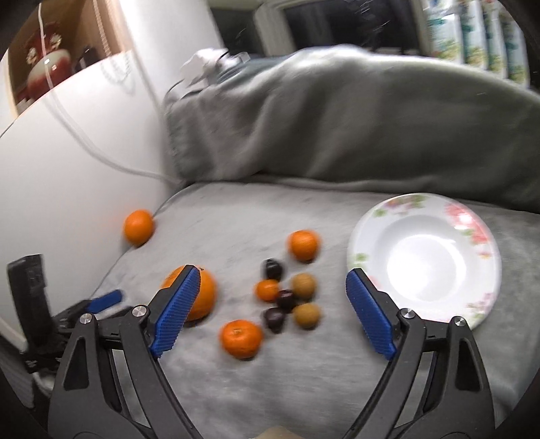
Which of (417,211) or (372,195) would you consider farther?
(372,195)

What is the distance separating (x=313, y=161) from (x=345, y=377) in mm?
288

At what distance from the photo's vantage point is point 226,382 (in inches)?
5.77

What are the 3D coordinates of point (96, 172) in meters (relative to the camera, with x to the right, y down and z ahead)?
(-0.348, -0.081, 0.298)

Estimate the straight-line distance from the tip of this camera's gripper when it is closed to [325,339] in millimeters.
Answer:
99

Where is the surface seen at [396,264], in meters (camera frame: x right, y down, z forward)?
(0.130, 0.054, 0.185)

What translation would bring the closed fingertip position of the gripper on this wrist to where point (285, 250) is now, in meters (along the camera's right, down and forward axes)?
(0.016, 0.010, 0.130)

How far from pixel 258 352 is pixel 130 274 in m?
0.285

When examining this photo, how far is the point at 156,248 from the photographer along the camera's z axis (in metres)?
0.343

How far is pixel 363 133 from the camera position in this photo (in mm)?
230

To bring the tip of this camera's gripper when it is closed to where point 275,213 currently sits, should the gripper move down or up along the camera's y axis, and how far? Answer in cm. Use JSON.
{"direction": "up", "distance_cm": 3.6}

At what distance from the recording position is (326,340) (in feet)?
0.526

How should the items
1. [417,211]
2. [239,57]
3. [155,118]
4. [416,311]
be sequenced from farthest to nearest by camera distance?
[155,118]
[239,57]
[417,211]
[416,311]

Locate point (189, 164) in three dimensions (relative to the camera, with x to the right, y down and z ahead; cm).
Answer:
(-17.1, -10.2, 40.5)

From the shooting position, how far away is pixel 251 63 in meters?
0.246

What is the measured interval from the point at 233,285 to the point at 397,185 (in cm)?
26.4

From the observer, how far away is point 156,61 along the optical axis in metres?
0.337

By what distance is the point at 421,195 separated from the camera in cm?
20.5

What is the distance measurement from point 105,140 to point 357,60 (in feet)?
1.491

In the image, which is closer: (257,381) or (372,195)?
(257,381)

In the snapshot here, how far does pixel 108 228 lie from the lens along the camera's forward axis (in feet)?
1.096

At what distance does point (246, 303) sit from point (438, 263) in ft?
0.720

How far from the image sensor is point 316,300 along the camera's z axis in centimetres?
19.6

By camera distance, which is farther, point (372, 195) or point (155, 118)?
point (155, 118)

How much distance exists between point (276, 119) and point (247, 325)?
254 millimetres

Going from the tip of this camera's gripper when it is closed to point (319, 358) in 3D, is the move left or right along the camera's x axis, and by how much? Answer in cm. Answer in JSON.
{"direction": "right", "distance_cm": 4.2}

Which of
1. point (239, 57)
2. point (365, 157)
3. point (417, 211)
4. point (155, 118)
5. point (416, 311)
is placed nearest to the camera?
point (416, 311)
